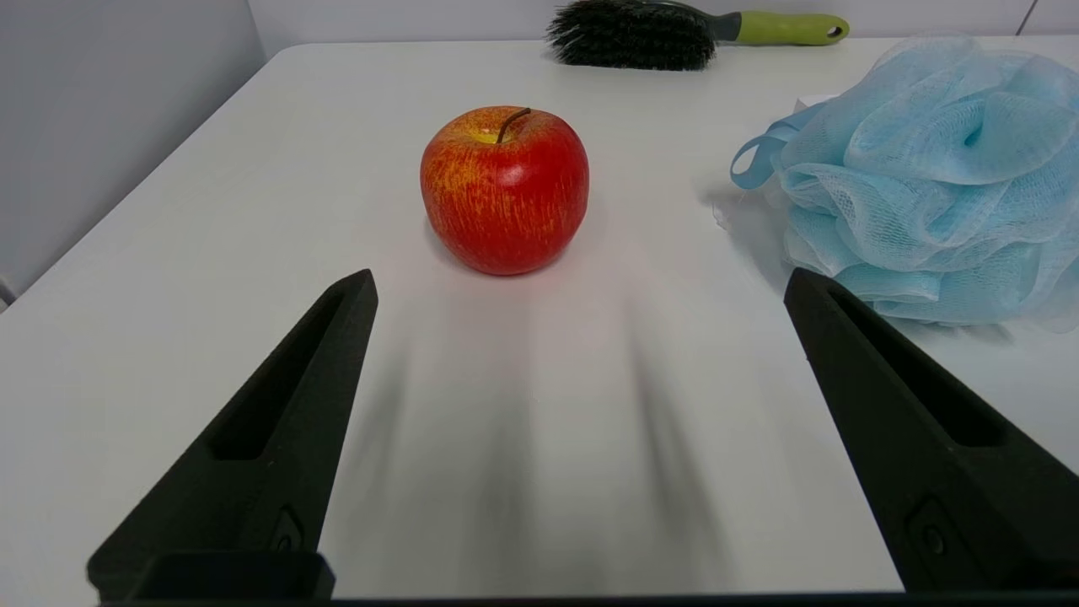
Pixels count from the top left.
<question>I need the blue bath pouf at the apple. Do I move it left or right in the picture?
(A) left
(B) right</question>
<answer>A</answer>
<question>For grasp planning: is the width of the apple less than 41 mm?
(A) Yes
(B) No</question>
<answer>B</answer>
